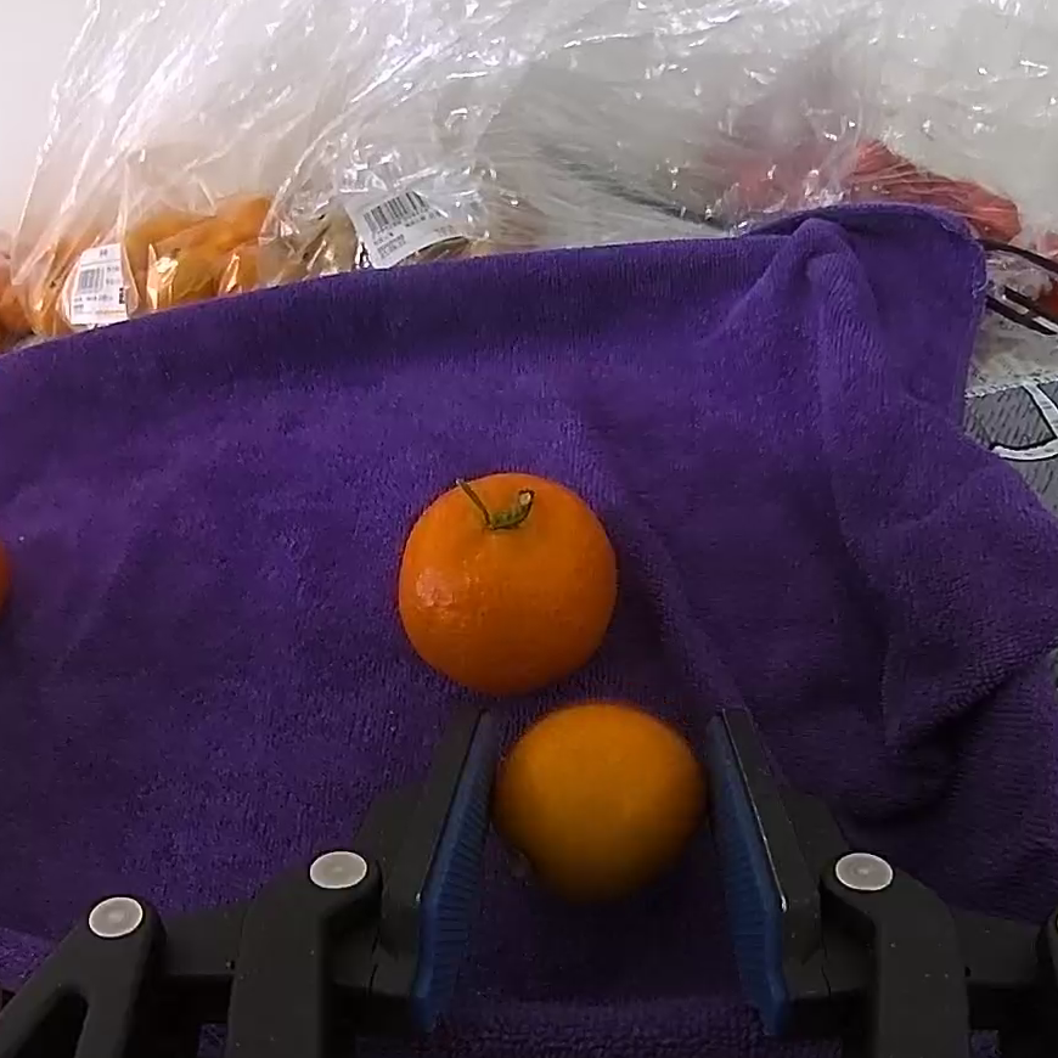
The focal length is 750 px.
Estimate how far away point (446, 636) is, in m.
0.132
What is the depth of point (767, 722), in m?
0.136
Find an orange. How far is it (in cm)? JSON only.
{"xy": [597, 798], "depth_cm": 9.9}
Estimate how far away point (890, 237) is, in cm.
20.8
